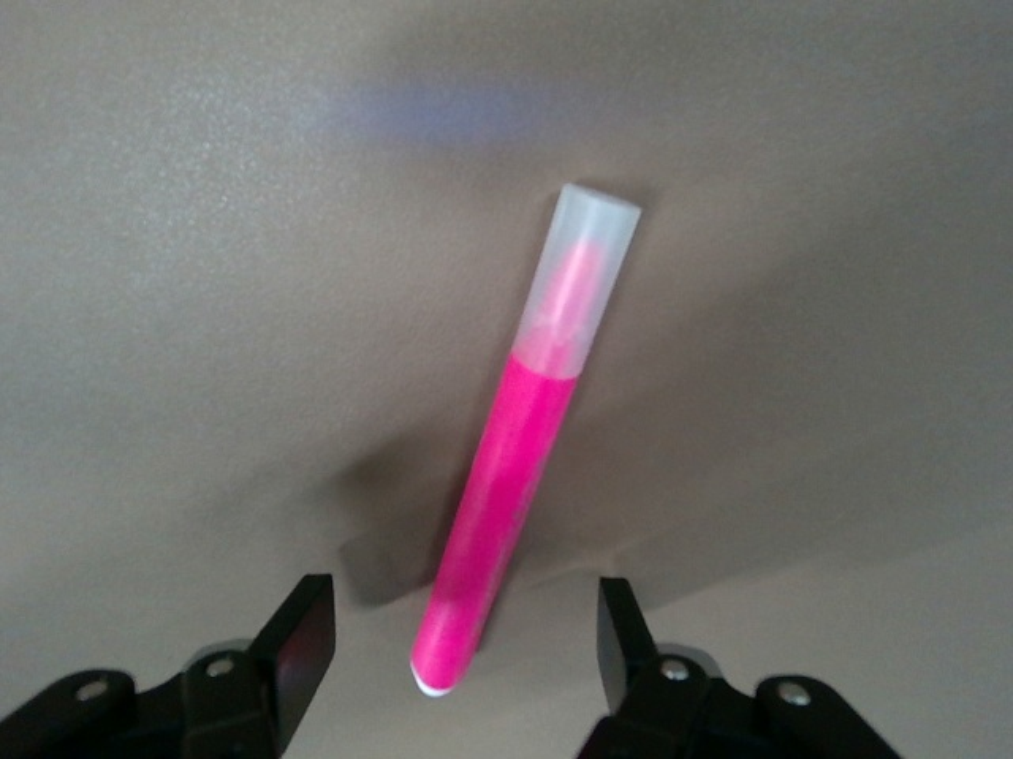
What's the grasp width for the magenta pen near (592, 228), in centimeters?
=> 1.6 centimeters
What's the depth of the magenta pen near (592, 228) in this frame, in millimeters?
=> 123 millimeters
